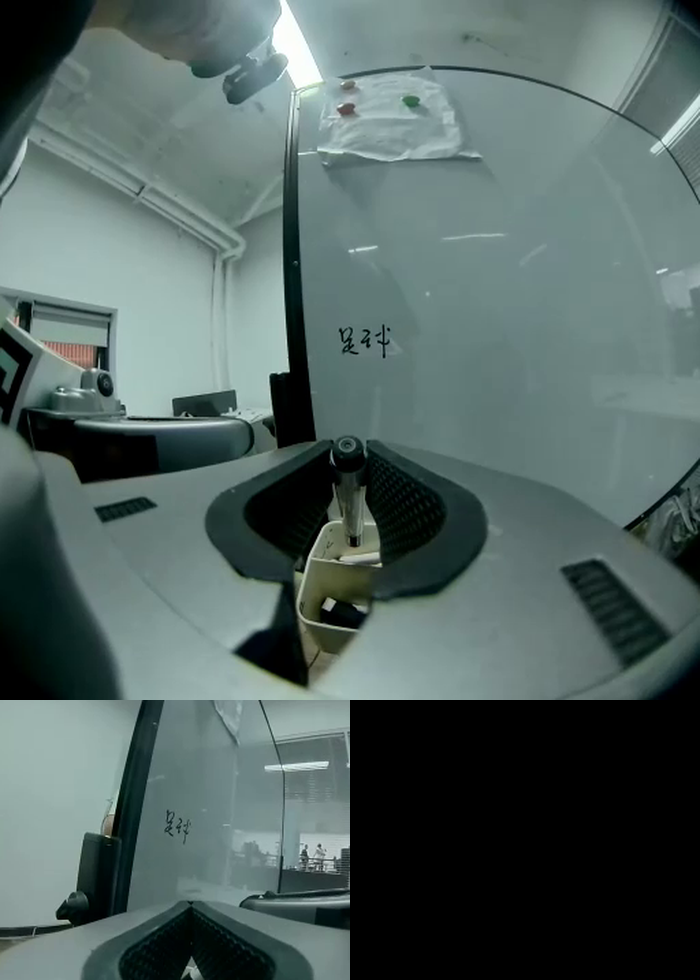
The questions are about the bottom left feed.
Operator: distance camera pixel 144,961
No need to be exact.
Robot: approximately 8 cm
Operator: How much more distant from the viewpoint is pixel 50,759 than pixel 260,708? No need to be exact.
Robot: approximately 91 cm
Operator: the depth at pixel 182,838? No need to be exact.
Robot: approximately 23 cm
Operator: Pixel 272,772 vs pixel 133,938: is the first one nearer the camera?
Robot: no
